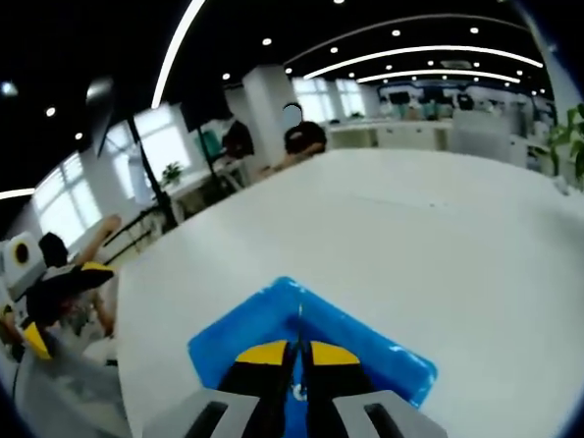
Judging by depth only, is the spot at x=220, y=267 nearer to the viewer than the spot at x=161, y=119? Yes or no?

Yes.

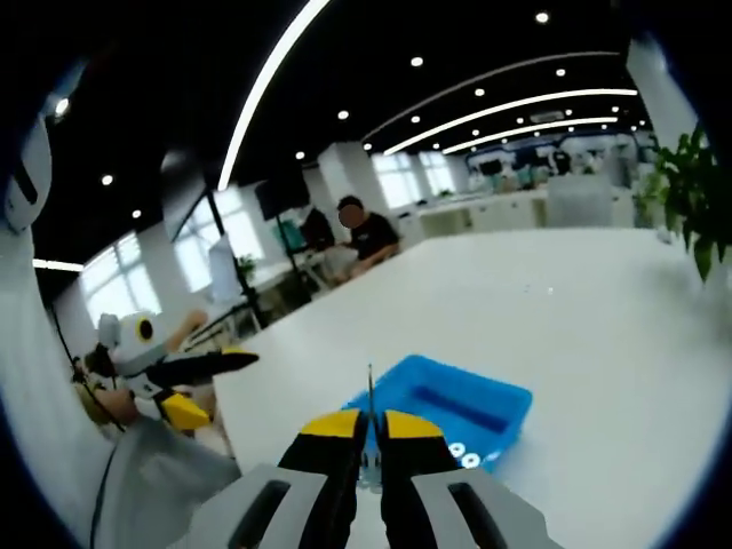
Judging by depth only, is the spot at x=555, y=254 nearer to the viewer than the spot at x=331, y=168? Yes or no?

Yes.

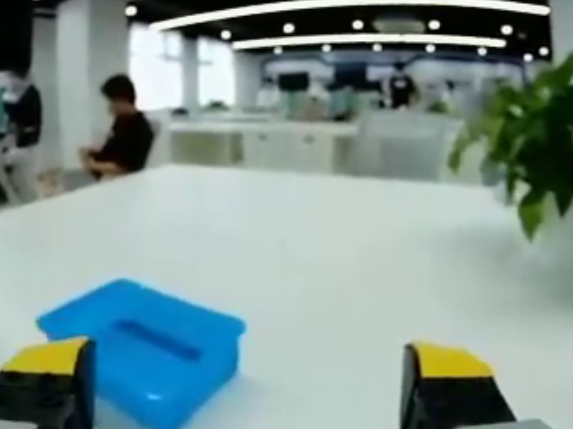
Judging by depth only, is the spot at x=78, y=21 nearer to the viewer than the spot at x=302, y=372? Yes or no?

No.

